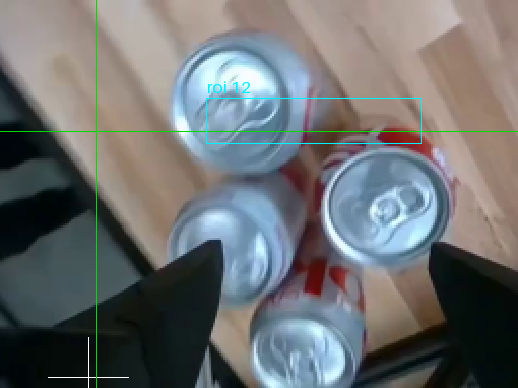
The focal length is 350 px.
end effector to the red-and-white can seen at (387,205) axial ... 4.7 cm
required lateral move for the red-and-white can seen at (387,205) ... right
